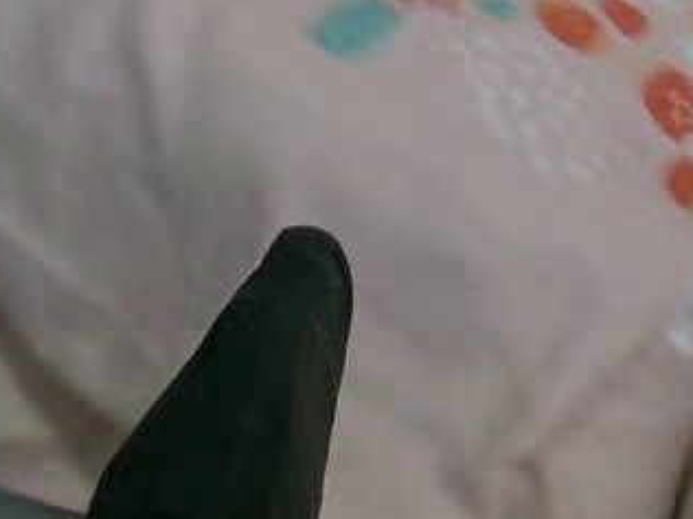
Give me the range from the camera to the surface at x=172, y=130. roughly 28.4 cm
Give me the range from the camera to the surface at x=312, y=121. roughly 27.8 cm
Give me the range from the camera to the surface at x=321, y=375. roughly 9.2 cm
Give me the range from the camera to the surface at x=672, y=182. roughly 32.0 cm
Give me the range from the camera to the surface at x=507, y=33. roughly 31.8 cm
